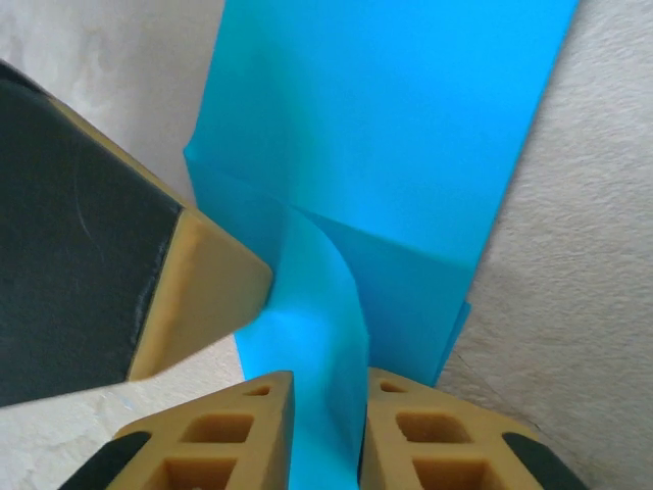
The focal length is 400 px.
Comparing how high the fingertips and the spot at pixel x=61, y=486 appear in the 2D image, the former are higher.
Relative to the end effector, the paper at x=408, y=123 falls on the right.
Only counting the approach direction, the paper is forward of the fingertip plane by 2.3 cm.
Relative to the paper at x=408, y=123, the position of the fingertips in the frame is lower.
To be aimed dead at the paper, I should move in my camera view up.
